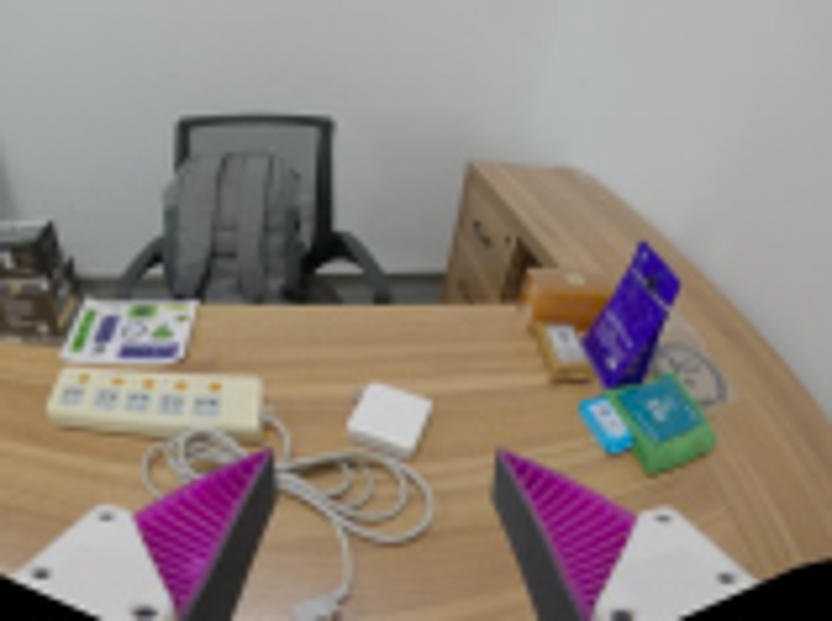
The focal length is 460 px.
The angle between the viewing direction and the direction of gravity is 54°.
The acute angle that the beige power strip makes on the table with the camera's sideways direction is 11°.
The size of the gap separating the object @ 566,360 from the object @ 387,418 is 7.5 in.
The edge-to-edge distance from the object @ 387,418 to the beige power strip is 3.7 in.
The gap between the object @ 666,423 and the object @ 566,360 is 2.2 in.
